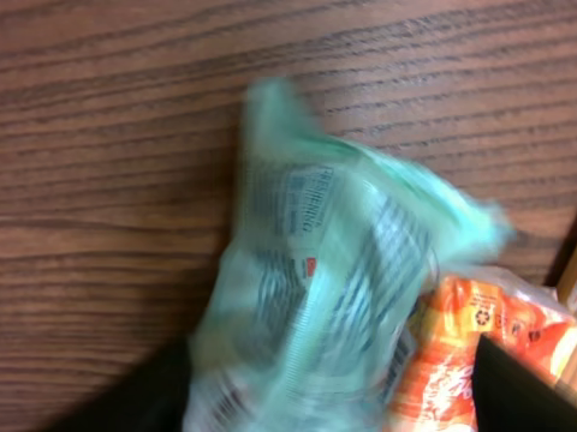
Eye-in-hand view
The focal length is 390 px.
What would it take, sideways and vertically, for the arm to point at the pale teal bag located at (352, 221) in millimetres? Answer in JSON. Count right and down as positive.
=> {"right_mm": 8, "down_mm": -24}
Does the TCP fall short of the pale teal bag after 10 mm along its heading? Answer in JSON.
=> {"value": true}
